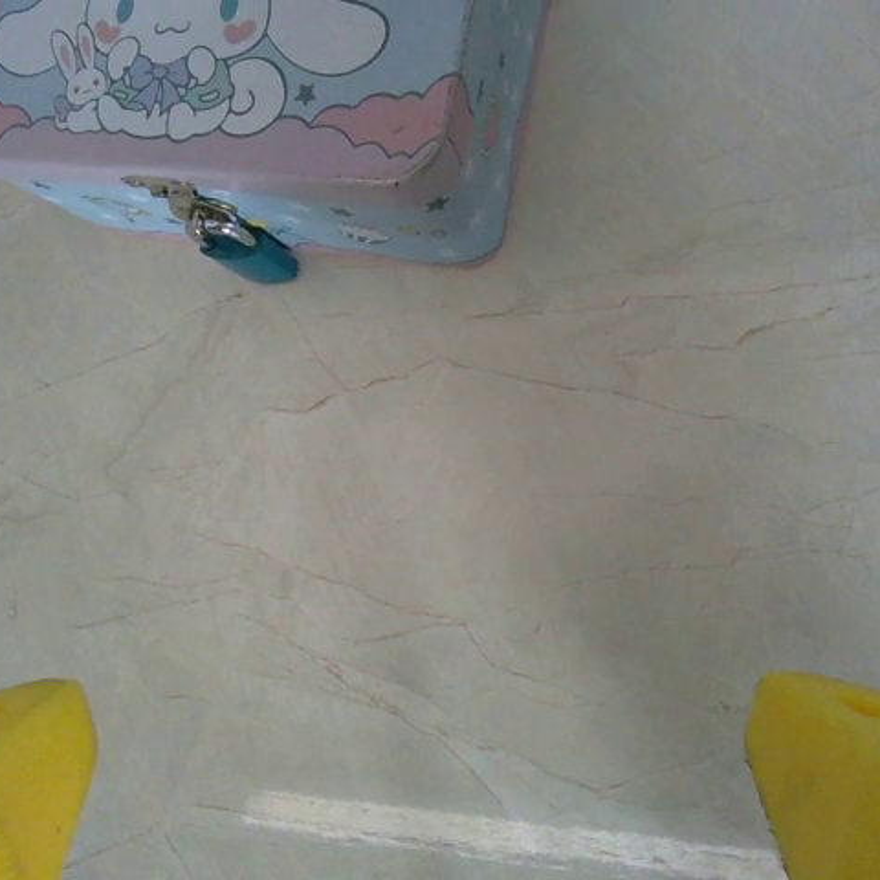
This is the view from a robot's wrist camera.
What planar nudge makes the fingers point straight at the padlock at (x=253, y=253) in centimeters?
5.2 cm left / 2.4 cm up

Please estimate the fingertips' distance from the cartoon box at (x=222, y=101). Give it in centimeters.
16.2 cm

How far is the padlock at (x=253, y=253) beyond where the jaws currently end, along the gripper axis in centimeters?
17.2 cm

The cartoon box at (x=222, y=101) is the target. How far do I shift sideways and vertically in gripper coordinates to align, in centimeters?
5.0 cm left / 7.0 cm up

